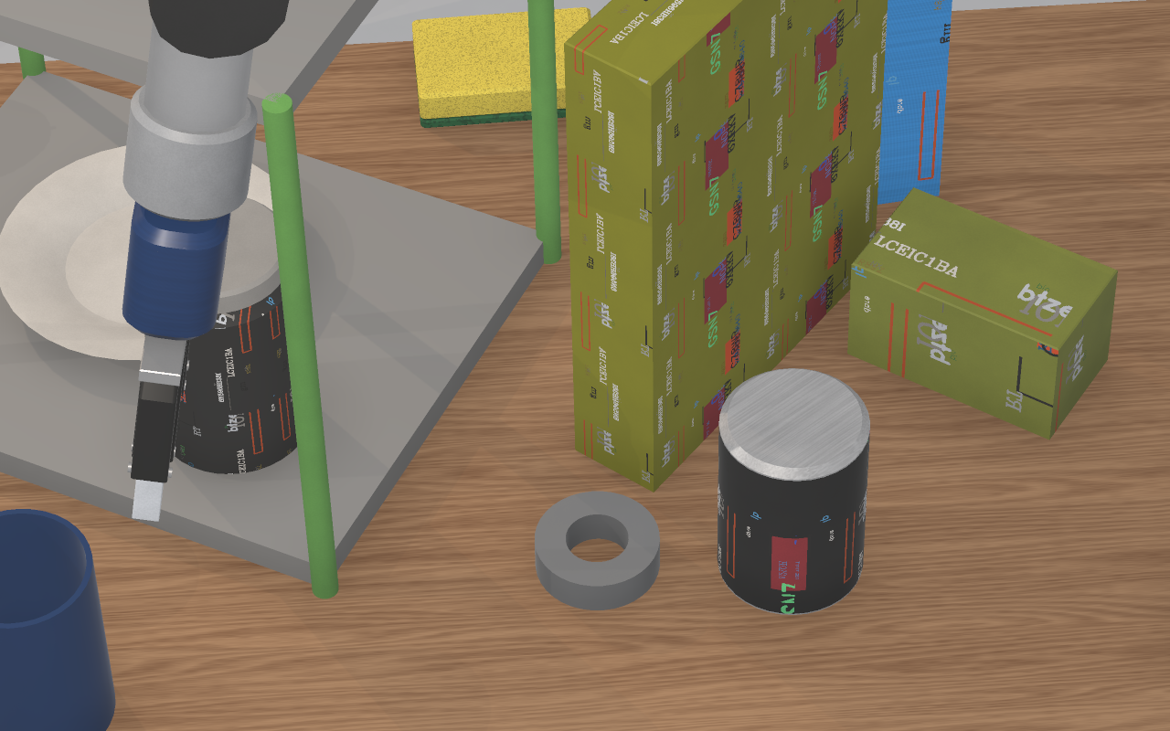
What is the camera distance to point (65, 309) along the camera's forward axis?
6.929ft

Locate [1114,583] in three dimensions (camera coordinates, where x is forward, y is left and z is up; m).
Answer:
(2.003, -0.268, -0.110)

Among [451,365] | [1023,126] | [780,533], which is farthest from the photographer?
[1023,126]

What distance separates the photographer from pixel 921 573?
2.010m

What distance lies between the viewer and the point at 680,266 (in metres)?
1.955

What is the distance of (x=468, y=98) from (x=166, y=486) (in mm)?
322

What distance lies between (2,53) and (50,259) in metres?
1.144

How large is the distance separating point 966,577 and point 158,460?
498 millimetres

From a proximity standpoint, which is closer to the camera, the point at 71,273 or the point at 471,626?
the point at 471,626

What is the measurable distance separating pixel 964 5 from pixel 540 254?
3.900 ft

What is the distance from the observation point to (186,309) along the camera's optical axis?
65.01 inches

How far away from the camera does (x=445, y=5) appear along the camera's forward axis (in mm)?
3283

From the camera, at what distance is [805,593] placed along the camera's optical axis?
77.79 inches

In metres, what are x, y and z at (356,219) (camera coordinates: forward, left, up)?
(2.169, 0.125, 0.080)

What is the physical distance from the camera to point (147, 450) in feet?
5.520

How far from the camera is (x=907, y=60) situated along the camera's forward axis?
211.8 cm
